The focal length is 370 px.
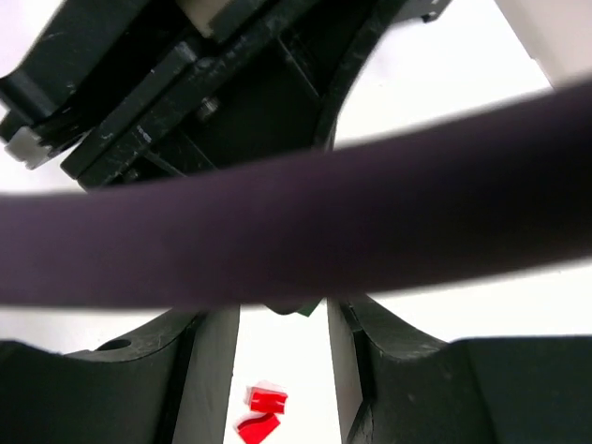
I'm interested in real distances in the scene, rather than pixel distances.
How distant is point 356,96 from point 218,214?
0.379 metres

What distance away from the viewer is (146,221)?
73mm

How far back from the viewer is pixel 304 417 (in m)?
0.329

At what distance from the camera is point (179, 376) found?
0.067 metres

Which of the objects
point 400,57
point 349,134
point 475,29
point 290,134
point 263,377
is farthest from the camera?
point 475,29

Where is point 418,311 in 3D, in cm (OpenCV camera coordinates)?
(12.5, 9.1, 37.6)

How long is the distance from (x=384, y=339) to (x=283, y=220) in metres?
0.032

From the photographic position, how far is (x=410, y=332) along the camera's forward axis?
0.080 metres

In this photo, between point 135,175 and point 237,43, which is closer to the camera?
point 237,43

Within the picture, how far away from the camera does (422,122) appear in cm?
42.8

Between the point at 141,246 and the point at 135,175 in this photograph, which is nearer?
the point at 141,246

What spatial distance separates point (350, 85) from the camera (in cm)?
7.7

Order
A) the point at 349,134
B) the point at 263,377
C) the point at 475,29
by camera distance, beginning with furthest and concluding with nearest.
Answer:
1. the point at 475,29
2. the point at 349,134
3. the point at 263,377

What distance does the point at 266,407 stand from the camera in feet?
1.038

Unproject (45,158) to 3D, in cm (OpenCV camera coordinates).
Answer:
(-5.4, -1.4, 8.0)

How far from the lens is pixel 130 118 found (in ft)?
0.262

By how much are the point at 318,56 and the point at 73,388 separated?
69mm

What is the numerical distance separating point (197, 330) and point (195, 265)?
0.019 metres

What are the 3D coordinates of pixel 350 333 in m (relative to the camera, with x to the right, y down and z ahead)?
(0.012, 0.024, 0.080)

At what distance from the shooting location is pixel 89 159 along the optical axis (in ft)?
0.287

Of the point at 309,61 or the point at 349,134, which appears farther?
the point at 349,134

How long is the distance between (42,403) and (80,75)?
0.199 ft
